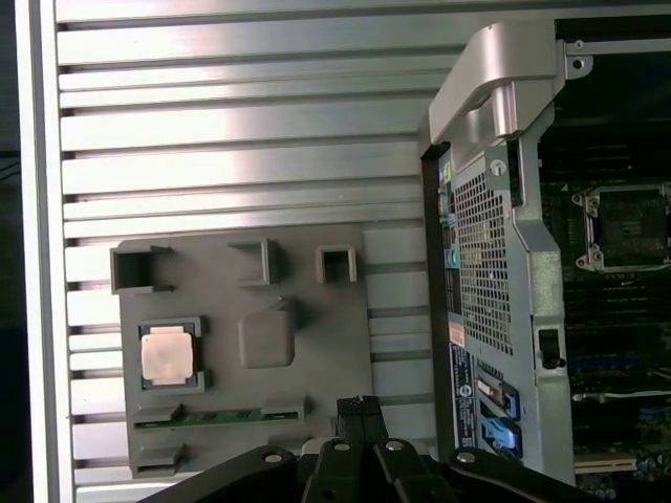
Between pixel <64, 137> and pixel <460, 285>, which is at greater depth?
Pixel <64, 137>
Could you estimate how far pixel <538, 132> is from the camera?
About 22.5 centimeters
What's the camera's distance to pixel <258, 63>?
About 38.1 centimeters
Let me know whether pixel <76, 148> is farther from the camera than 20 centimeters. True or false?
True
